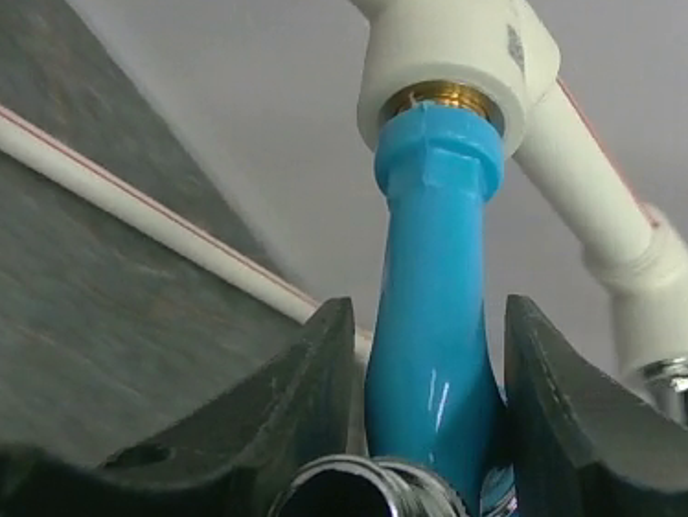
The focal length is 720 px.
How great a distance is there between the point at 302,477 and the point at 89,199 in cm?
49.7

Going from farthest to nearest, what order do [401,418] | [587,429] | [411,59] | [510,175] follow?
[510,175] → [411,59] → [401,418] → [587,429]

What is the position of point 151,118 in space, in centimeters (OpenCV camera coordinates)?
(-16.2, -12.0, 62.8)

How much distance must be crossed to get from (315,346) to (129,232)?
0.48 meters

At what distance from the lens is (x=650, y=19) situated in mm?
496

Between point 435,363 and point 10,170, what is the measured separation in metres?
0.46

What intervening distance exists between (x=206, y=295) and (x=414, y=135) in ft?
1.61

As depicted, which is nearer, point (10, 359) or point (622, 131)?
point (10, 359)

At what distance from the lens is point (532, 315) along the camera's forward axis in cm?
13.2

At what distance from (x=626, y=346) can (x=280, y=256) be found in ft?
1.59

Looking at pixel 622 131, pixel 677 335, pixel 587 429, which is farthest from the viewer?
pixel 622 131

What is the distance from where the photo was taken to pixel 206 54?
62.0cm

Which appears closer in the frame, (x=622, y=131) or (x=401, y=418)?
(x=401, y=418)

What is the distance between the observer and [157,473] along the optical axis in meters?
0.07

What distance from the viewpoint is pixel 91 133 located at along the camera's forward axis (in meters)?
0.57

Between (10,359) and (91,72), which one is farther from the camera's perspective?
(91,72)

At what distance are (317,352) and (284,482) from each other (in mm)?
33

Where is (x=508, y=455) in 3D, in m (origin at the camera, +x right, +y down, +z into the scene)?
(0.029, 0.034, 0.124)

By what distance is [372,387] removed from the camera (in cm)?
12.5

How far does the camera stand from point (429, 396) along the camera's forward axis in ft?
0.39

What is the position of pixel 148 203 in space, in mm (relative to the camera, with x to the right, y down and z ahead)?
(-146, -42, 563)

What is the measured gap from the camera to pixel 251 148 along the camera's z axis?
661mm

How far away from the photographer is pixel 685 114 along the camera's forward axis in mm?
530
